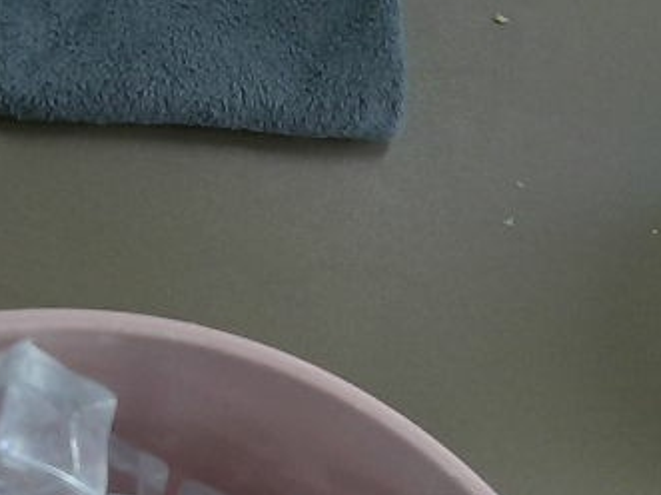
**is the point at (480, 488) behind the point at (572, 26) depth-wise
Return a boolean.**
false

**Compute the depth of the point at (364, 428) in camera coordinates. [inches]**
6.3

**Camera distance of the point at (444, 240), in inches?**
11.0

